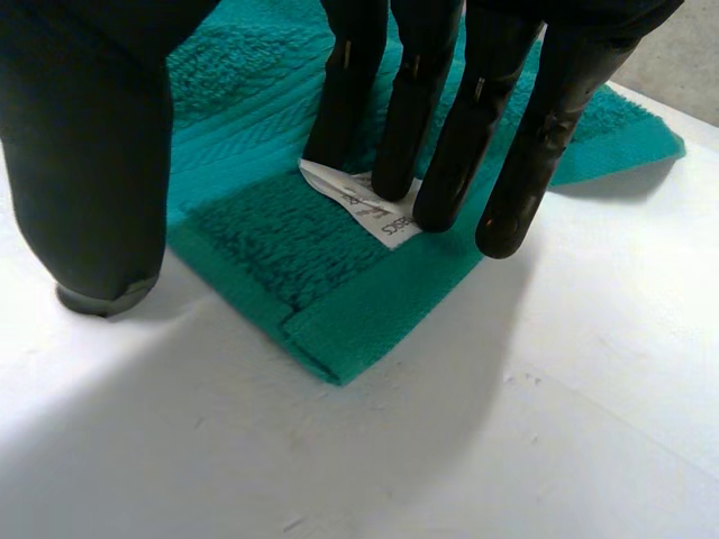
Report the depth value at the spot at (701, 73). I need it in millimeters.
roughly 484 millimeters
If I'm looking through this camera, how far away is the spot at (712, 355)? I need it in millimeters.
roughly 148 millimeters
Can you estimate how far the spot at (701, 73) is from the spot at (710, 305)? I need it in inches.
roughly 18.1 inches
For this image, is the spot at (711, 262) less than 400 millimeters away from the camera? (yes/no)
yes
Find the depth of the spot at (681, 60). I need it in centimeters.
roughly 48.7 centimeters
